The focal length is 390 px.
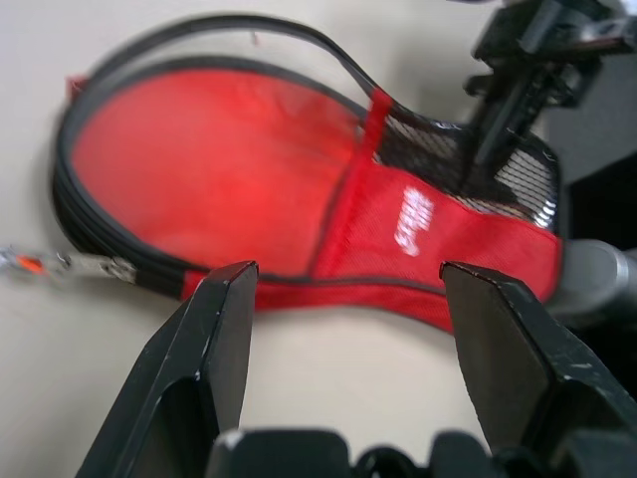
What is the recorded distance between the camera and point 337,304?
0.187 meters

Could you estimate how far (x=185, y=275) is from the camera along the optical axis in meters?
0.168

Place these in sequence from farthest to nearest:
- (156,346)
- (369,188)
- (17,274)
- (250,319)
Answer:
(369,188) > (17,274) > (250,319) > (156,346)

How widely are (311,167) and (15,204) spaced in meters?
0.144

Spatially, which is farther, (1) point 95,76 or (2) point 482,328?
(1) point 95,76

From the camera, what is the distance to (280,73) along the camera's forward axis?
0.248 m

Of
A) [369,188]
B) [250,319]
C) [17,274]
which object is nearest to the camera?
[250,319]

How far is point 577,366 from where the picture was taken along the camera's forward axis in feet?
0.198

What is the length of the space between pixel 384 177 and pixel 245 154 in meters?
0.077

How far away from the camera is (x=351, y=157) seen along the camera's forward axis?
230mm

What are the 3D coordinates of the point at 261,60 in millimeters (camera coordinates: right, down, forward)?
(-38, -120, 258)

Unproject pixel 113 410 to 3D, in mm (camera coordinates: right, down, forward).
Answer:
(-30, 25, 57)

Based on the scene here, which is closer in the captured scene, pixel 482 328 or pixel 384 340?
pixel 482 328

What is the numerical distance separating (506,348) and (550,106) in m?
0.189

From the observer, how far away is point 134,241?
17.2 centimetres

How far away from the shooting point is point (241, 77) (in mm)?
240

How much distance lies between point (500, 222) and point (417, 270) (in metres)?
0.054

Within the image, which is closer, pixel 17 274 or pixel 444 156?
pixel 17 274

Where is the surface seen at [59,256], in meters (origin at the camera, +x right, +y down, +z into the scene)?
(-0.112, 0.006, 0.169)

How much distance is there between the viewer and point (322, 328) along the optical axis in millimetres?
188

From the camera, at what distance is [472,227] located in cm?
20.8

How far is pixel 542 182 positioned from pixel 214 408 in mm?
223

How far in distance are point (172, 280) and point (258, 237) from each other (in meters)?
0.046
